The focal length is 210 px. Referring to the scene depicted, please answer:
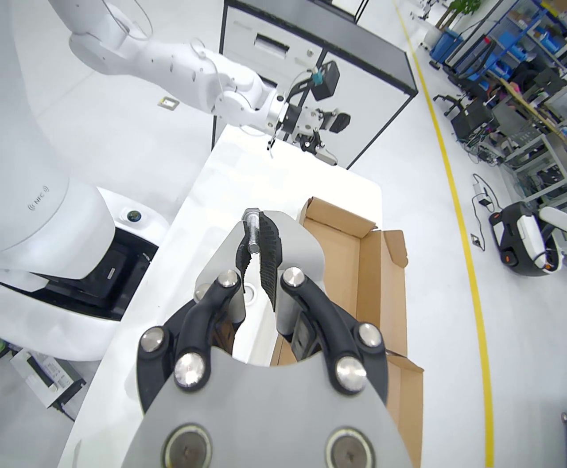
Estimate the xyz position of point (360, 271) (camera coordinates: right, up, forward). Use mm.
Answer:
(241, -127, 589)

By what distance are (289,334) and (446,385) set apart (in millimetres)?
1854

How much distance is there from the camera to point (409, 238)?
1684 mm

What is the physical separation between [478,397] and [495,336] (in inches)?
21.05

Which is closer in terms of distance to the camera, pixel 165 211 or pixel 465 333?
pixel 165 211

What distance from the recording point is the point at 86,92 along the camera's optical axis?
1.336 metres

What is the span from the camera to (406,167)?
6.806 ft

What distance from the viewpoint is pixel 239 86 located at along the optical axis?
40.5cm

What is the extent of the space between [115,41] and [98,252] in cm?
42.3

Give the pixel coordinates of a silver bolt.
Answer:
[252,234]

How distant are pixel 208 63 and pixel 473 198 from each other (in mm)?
2964

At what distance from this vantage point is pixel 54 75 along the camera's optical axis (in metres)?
1.335

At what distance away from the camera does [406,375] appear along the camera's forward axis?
548 mm

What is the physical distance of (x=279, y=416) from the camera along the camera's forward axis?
5.0cm

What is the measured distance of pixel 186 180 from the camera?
1.243 m

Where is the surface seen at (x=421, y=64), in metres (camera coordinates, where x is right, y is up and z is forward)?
(2.633, 2.878, 3.535)

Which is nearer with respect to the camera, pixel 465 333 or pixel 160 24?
pixel 465 333

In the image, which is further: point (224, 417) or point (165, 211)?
point (165, 211)
